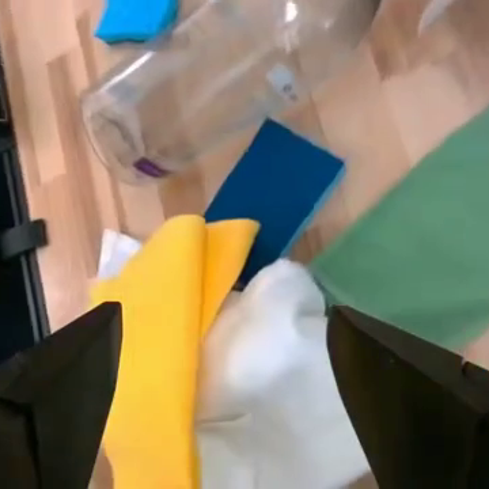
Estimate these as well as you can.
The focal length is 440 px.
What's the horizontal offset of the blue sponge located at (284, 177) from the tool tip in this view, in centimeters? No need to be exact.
Right by 6 cm
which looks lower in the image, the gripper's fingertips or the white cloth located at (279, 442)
The white cloth located at (279, 442)
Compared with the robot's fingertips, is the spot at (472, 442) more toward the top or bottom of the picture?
Bottom
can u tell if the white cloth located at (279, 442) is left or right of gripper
Right
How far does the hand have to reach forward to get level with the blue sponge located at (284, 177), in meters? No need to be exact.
0.20 m
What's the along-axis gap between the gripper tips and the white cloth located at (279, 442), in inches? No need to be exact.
4 in
